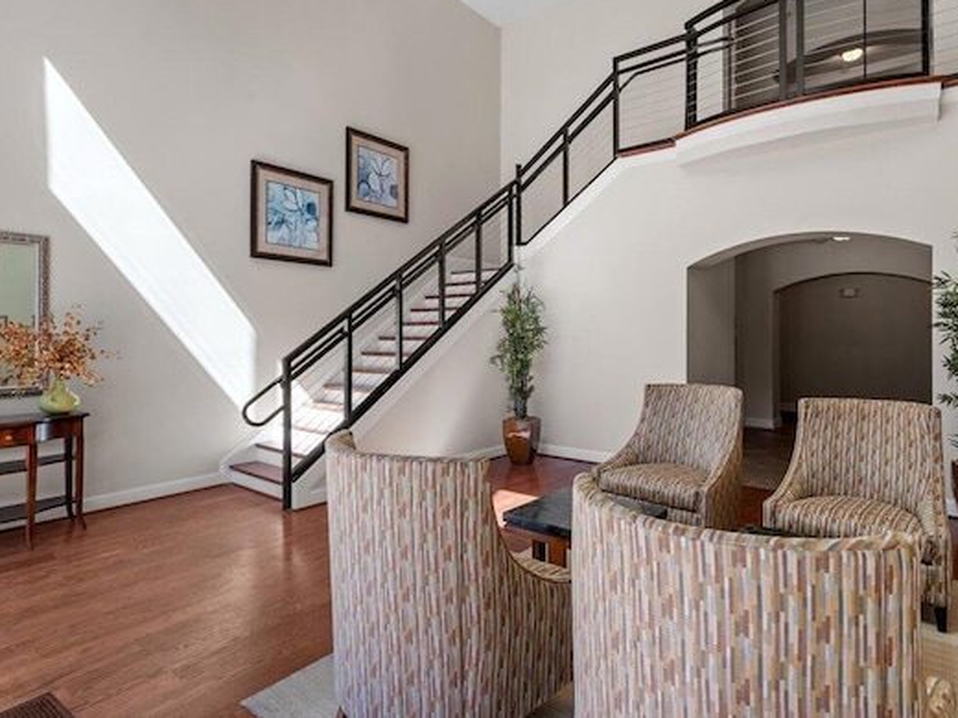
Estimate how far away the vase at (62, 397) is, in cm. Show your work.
Endpoints: (39, 400), (80, 400)
Actual size ≈ 26.6 cm
Apparent size = 80 - 39 = 41 px
Focal length ≈ 590 px
Distance from the camera = focal length · actual size / apparent size = 590 · 26.6 / 41 = 382.8 cm
